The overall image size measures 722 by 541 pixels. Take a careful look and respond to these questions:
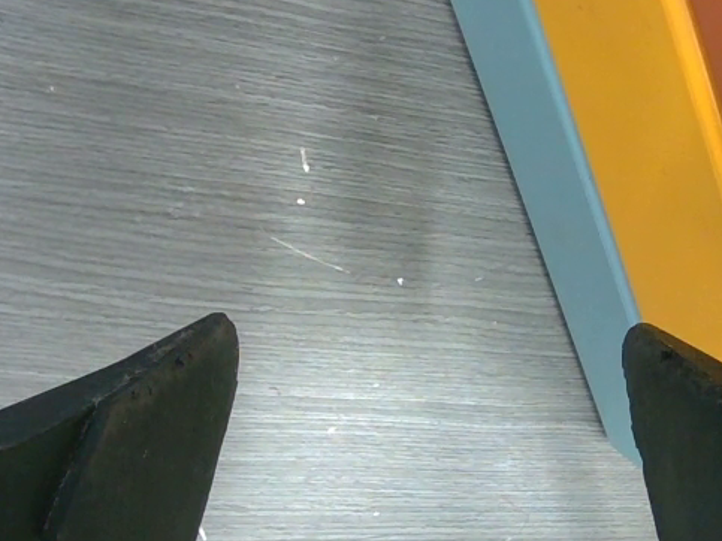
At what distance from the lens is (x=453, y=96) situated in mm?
285

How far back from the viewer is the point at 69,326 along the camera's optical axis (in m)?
0.27

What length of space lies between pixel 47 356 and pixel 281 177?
0.387ft

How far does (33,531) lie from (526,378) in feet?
0.83

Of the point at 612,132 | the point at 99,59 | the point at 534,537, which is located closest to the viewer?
the point at 612,132

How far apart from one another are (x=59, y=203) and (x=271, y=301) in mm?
91

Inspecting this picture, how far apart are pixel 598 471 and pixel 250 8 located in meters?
0.27

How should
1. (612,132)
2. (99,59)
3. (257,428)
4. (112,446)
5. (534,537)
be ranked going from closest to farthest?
(112,446), (612,132), (99,59), (257,428), (534,537)

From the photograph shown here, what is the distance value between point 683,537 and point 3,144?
0.877 ft

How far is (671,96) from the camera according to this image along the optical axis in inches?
6.14

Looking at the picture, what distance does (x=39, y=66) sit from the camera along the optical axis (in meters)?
0.26

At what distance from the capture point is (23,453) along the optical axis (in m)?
0.08

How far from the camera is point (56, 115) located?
266 mm

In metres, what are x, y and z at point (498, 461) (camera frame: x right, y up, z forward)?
(0.066, -0.091, 0.304)

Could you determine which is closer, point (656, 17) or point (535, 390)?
point (656, 17)

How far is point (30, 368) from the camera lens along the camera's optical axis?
274 mm

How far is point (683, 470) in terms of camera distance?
0.349 feet

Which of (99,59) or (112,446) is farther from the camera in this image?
(99,59)

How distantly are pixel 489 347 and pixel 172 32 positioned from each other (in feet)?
0.63

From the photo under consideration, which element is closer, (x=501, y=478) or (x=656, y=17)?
(x=656, y=17)

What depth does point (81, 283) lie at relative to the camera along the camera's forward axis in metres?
0.27

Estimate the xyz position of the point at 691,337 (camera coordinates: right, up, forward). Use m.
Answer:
(0.104, -0.021, 0.192)

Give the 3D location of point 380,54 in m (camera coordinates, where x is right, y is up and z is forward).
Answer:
(0.009, 0.094, 0.279)
